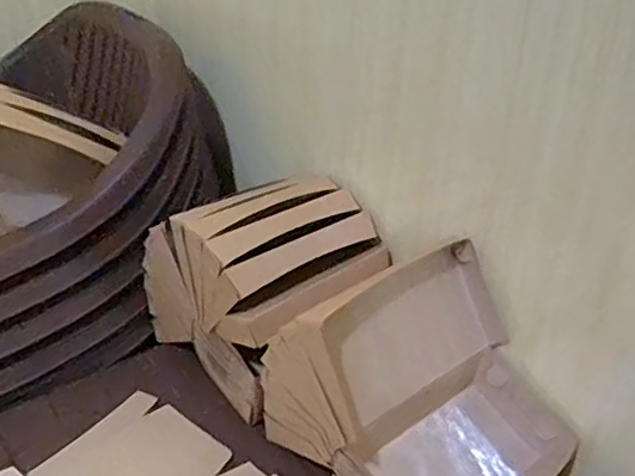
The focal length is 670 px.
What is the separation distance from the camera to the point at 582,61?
473 millimetres

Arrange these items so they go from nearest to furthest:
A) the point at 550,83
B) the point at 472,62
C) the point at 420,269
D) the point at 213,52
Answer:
the point at 550,83 → the point at 472,62 → the point at 420,269 → the point at 213,52

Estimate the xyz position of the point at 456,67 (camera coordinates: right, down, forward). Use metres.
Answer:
(0.118, -0.145, 0.572)

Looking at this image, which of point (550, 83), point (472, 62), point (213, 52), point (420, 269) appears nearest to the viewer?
point (550, 83)

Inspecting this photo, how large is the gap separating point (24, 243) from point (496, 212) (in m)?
0.50

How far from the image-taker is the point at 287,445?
63.3 cm

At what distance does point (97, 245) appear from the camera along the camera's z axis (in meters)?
0.76

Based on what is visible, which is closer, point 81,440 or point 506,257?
point 506,257

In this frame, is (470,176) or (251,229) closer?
(470,176)

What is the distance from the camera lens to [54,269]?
0.75 metres

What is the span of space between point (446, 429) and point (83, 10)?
79.9 centimetres

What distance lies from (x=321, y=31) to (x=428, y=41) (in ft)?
0.51

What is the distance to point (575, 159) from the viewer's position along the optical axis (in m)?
0.50

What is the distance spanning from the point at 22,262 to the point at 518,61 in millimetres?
546

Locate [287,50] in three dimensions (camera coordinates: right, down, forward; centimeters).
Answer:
(-3.4, -21.0, 75.5)

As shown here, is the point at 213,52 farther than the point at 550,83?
Yes

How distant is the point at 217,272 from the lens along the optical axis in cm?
62.6

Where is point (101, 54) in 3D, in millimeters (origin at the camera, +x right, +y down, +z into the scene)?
(-313, -266, 975)

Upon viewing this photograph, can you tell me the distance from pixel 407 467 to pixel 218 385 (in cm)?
21.6

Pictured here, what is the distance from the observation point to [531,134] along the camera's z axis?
52.7 cm

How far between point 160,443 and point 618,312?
17.24 inches

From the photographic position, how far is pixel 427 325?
24.17 inches

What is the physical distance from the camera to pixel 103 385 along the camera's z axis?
2.453 ft
